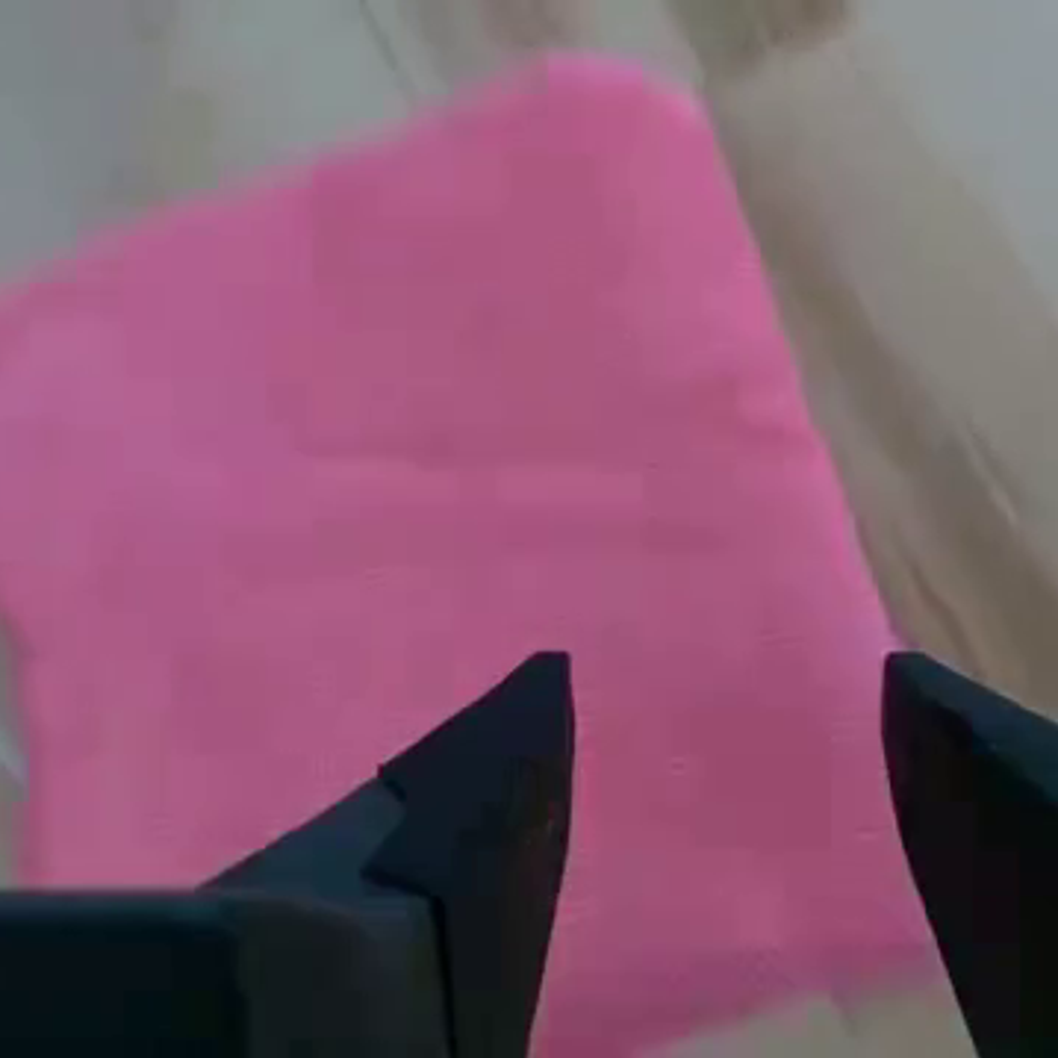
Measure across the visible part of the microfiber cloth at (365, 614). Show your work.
Physical size: about 14.1 cm
Opposite edges: (21, 706), (839, 489)
Size in pixels = sqrt((839 - 21)^2 + (706 - 489)^2) = 846 px
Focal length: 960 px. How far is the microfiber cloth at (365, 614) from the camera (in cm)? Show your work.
Depth = focal length * physical size / size in pixels = 960 * 14.1 / 846 = 16.0 cm
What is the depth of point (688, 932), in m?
0.138
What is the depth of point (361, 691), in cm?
15.1
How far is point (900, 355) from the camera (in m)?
0.156
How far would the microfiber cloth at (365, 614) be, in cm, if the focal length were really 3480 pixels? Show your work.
Depth = focal length * physical size / size in pixels = 3480 * 14.1 / 846 = 58.0 cm
